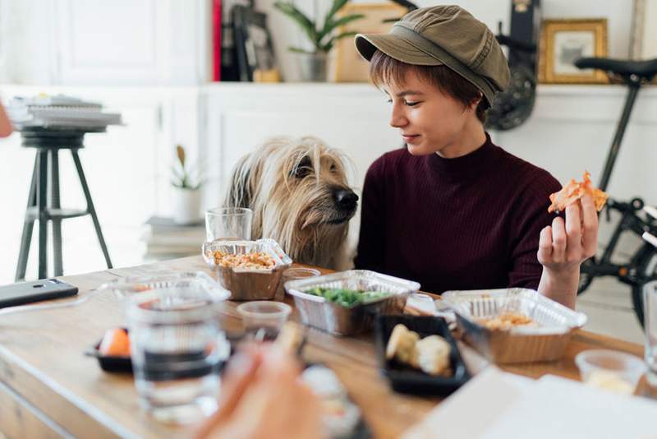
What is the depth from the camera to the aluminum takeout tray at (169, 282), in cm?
123.9
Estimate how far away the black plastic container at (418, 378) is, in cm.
88.2
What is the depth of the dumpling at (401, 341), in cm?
94.3
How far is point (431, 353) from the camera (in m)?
0.920
